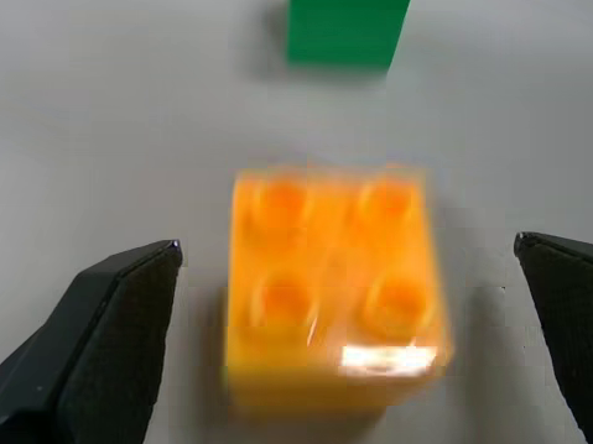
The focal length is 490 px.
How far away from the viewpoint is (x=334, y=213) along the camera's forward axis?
0.283ft

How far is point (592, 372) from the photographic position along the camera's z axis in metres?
0.07

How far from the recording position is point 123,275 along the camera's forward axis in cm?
7.7

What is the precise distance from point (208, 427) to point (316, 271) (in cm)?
3.9

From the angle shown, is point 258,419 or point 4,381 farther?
point 258,419

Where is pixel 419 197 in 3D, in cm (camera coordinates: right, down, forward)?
(2.2, -0.4, 8.7)

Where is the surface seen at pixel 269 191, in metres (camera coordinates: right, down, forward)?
(-0.005, -0.005, 0.087)

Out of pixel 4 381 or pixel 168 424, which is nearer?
pixel 4 381

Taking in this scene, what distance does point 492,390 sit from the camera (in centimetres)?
9.9

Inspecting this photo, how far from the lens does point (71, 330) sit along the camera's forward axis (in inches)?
2.52

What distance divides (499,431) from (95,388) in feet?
0.25

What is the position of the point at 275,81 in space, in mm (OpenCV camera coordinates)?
(-6, -41, 142)

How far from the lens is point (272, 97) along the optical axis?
0.458 ft

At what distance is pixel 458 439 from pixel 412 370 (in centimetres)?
3.1

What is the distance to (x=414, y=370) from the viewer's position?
0.246 ft

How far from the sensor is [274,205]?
0.280 ft

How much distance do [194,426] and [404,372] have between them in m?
0.04

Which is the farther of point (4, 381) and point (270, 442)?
point (270, 442)

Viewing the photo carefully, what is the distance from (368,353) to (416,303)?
0.01 m

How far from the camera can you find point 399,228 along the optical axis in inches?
3.35
